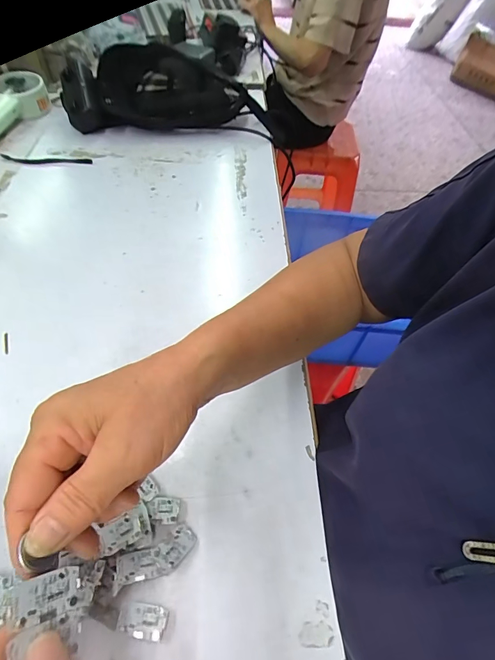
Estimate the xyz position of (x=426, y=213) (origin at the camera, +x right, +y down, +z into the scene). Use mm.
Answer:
(122, -80, 259)

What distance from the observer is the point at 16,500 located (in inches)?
6.80

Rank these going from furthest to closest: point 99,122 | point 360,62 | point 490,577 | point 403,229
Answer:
point 360,62 → point 99,122 → point 403,229 → point 490,577

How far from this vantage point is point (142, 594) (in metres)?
0.25

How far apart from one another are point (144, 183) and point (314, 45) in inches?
31.96

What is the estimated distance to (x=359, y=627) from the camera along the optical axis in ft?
0.72

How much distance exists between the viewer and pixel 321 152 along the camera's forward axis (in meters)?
1.28

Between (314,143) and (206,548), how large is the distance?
123.5cm

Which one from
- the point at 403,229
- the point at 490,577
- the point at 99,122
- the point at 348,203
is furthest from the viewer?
the point at 348,203

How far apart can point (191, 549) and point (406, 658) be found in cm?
14.6

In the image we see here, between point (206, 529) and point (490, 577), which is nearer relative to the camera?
point (490, 577)

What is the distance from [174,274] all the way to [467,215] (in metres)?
0.30

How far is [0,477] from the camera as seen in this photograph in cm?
29.3

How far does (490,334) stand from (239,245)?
12.84 inches

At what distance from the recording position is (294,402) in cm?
34.7

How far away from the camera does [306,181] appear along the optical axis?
178.2cm

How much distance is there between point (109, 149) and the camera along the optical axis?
0.57m

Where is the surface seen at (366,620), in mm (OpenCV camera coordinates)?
(67, 164, 213)

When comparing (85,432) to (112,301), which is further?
(112,301)

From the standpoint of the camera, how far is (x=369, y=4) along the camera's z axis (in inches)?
41.29

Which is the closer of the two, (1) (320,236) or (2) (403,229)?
(2) (403,229)

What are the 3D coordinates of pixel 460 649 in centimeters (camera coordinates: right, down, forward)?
(9.0, 13.5, 16.0)
